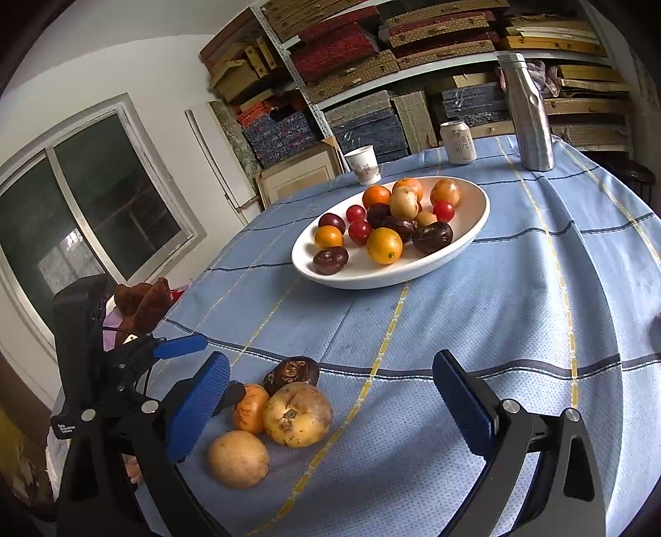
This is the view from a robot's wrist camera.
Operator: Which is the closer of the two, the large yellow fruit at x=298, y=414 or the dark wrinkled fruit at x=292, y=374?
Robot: Should be the large yellow fruit.
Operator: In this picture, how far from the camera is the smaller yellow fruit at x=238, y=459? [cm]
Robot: About 12.7 cm from the camera.
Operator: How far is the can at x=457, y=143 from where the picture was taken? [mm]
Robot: It's about 405 mm away.
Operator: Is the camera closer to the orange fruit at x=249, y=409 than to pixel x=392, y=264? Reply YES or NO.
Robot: YES
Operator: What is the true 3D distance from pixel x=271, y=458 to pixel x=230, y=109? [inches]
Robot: Approximately 79.2 in.
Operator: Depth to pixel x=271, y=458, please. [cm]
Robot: The depth is 14.7 cm.
